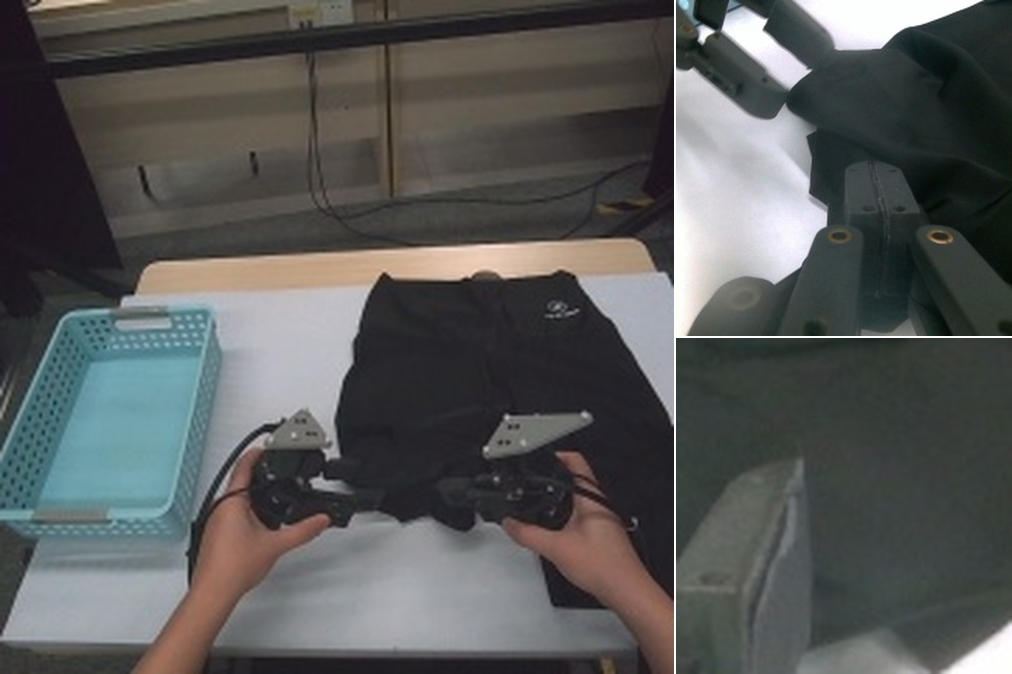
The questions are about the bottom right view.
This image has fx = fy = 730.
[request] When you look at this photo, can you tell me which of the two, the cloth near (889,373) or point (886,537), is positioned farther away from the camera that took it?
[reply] The cloth near (889,373).
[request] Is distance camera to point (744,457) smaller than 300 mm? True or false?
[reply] True.
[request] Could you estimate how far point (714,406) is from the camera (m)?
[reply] Roughly 0.146 m.
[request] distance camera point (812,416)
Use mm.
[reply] Roughly 151 mm.
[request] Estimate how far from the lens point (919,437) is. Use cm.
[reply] Roughly 15.0 cm.
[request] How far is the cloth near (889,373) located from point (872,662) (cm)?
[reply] Roughly 6.3 cm.
